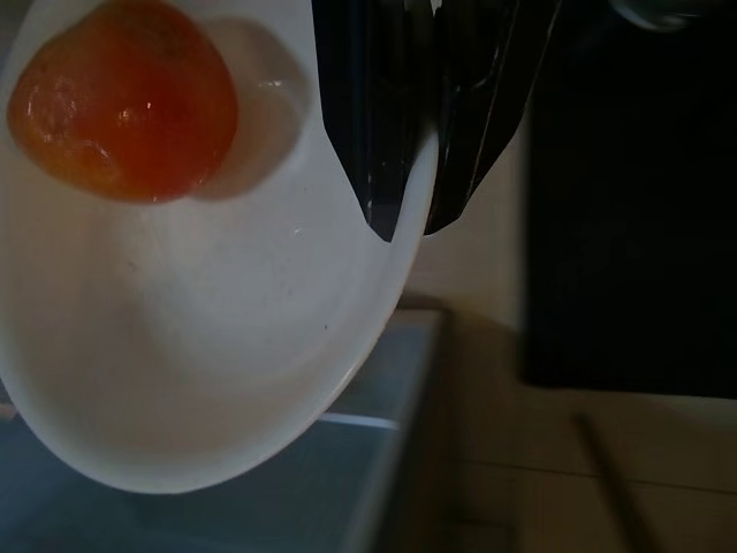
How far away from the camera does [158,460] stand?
10.2 cm

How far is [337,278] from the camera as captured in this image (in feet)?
0.405

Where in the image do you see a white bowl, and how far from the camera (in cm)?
[207,345], 13.8 cm

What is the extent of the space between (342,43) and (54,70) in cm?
8.3

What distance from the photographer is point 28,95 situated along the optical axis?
0.108 m

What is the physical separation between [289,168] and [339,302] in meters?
0.044

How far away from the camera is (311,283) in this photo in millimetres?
130

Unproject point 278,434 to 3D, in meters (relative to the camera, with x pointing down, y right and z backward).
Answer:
(0.031, -0.018, -0.092)

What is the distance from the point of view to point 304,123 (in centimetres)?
13.3

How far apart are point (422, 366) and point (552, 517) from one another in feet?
1.677

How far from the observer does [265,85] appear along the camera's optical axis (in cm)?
13.1

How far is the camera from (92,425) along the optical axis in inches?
4.53

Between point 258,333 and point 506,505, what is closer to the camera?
point 258,333

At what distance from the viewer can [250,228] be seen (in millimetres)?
142

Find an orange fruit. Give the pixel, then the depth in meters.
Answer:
(121, 99), 0.108 meters

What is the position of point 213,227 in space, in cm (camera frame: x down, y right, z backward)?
(-1.8, -5.0, -14.8)

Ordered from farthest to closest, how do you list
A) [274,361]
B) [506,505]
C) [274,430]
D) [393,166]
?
[506,505] → [274,361] → [274,430] → [393,166]

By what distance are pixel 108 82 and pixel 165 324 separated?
70mm

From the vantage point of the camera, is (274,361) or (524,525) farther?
(524,525)
